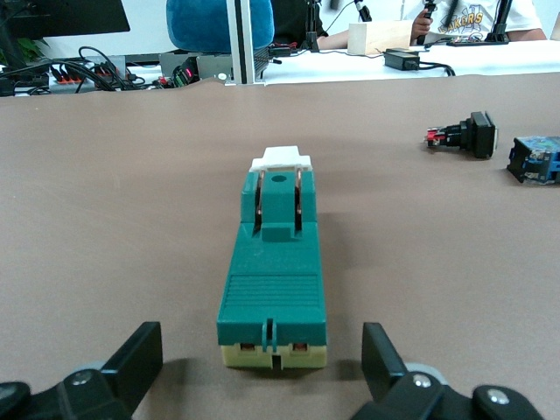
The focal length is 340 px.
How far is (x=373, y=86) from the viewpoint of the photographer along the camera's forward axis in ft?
2.053

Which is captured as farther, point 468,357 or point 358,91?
point 358,91

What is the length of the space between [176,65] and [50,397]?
0.817 m

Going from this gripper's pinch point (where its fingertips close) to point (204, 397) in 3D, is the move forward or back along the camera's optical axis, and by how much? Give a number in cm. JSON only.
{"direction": "back", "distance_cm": 3.0}

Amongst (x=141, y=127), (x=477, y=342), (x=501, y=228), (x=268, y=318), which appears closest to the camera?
(x=268, y=318)

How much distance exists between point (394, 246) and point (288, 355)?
110 mm

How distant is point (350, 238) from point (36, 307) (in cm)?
18.5

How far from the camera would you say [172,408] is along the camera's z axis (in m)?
0.132

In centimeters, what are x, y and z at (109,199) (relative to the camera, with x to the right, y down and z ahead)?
(-14.6, -1.2, 28.4)

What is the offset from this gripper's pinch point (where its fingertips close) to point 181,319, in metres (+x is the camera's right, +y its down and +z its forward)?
(-0.041, -0.009, 0.006)

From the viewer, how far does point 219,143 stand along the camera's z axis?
39.0 cm

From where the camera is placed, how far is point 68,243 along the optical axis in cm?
23.1

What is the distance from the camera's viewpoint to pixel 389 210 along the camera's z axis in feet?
0.831

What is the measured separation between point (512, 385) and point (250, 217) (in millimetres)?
137

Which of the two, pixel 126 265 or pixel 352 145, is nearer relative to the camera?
pixel 126 265

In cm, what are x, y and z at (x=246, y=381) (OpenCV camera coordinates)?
(-1.5, 6.9, 14.0)

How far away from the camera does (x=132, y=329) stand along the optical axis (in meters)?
0.166

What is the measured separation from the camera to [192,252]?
0.712 feet

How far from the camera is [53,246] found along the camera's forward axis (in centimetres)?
22.8

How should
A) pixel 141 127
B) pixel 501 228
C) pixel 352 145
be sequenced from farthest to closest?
pixel 141 127, pixel 352 145, pixel 501 228

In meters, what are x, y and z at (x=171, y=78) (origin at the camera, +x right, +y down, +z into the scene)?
(-0.255, -0.309, 0.770)

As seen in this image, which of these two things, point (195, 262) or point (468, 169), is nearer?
point (195, 262)

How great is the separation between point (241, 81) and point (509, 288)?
0.616 meters

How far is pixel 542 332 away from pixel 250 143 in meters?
0.310

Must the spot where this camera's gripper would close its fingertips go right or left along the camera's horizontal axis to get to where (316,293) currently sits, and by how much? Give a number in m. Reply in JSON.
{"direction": "right", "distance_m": 0.024}

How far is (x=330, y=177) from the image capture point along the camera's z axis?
30.5cm

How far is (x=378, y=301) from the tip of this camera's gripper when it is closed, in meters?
0.063
